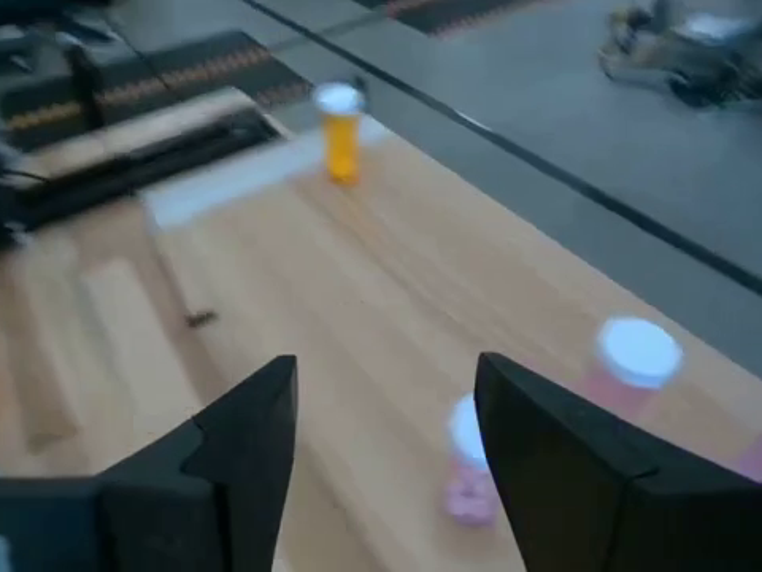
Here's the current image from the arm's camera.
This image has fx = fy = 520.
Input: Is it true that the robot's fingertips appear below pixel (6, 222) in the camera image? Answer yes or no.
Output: Yes.
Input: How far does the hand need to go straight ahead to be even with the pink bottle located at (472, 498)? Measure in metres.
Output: Looks like 0.074 metres.
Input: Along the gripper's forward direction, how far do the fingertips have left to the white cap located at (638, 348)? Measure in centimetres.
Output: Around 7.4 centimetres to go.
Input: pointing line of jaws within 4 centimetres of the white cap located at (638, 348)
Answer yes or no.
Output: no
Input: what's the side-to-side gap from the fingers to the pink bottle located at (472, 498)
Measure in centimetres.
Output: Best guess: 4.4 centimetres right.
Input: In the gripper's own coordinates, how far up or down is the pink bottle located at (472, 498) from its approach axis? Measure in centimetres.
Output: It's 10.1 centimetres down in the gripper's frame.
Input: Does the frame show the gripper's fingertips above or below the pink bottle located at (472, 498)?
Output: The gripper's fingertips appear above the pink bottle located at (472, 498) in the frame.
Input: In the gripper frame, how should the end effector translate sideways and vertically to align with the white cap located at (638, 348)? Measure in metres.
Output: The gripper should go 0.099 metres right and 0.031 metres down.
